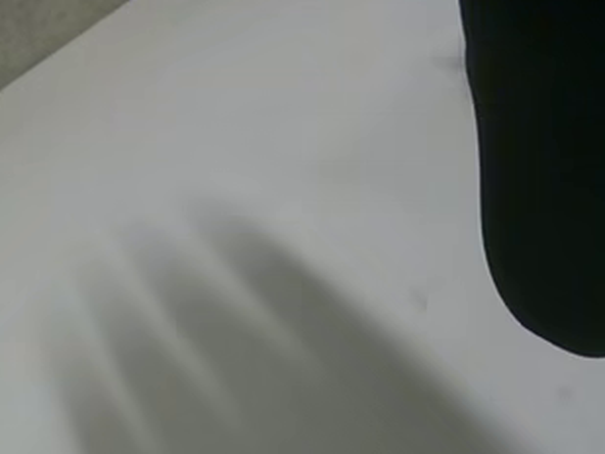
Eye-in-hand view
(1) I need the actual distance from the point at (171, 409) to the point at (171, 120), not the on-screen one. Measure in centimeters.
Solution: It comes to 21.2 centimeters.
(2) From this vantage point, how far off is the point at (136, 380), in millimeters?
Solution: Its depth is about 242 millimeters.
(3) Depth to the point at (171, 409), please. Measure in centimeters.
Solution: Around 22.5 centimeters.
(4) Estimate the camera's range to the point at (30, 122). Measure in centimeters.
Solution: Maybe 52.1 centimeters.
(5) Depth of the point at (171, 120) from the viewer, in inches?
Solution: Roughly 15.8 inches.
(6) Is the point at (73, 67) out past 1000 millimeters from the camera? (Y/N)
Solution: N
